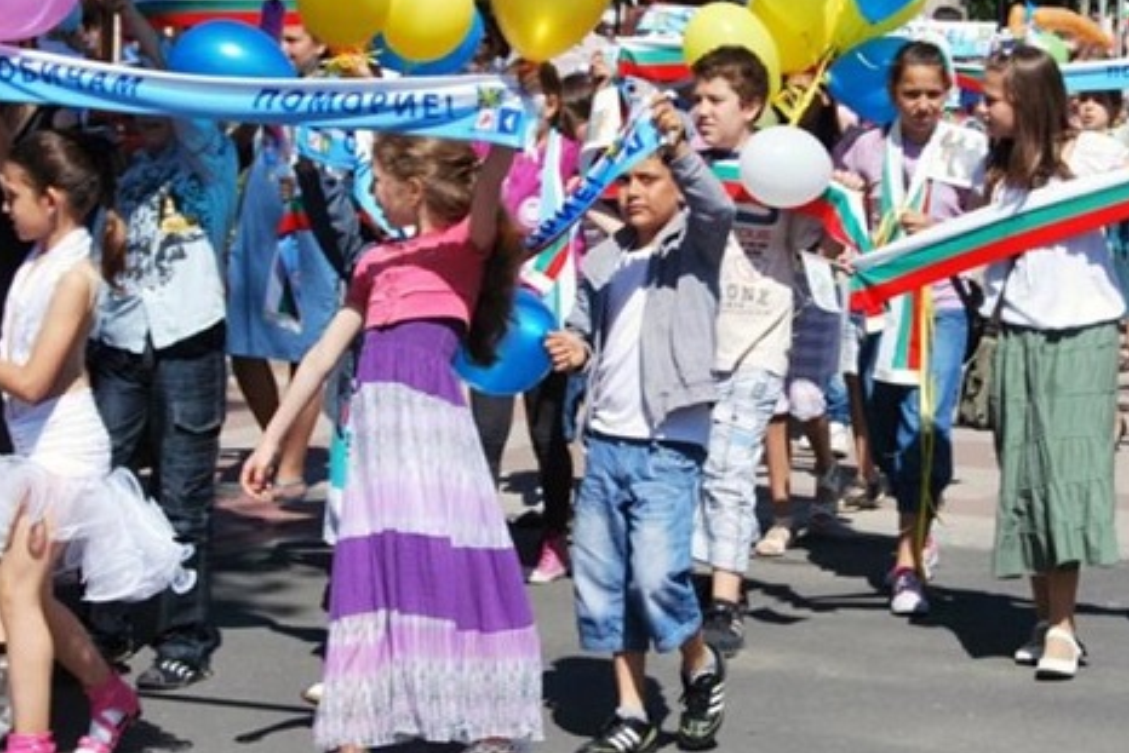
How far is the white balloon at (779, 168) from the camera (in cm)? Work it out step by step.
Edge pixels: (739, 167), (833, 167)
Physical size ≈ 25.3 cm
Apparent size = 833 - 739 = 94 px
Focal length ≈ 2740 px
Depth = focal length · physical size / apparent size = 2740 · 25.3 / 94 = 737.5 cm
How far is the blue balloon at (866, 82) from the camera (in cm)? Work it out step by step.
Edge pixels: (875, 39), (875, 126)
Physical size ≈ 29.5 cm
Apparent size = 126 - 39 = 87 px
Depth = focal length · physical size / apparent size = 2740 · 29.5 / 87 = 929.1 cm
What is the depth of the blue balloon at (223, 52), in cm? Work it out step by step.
Edge pixels: (165, 58), (292, 64)
Physical size ≈ 34.1 cm
Apparent size = √((292 - 165)² + (64 - 58)²) = 127 px
Depth = focal length · physical size / apparent size = 2740 · 34.1 / 127 = 735.7 cm
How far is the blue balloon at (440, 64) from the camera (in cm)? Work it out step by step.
Edge pixels: (380, 65), (485, 26)
Physical size ≈ 34.6 cm
Apparent size = √((485 - 380)² + (65 - 26)²) = 112 px
Depth = focal length · physical size / apparent size = 2740 · 34.6 / 112 = 846.5 cm
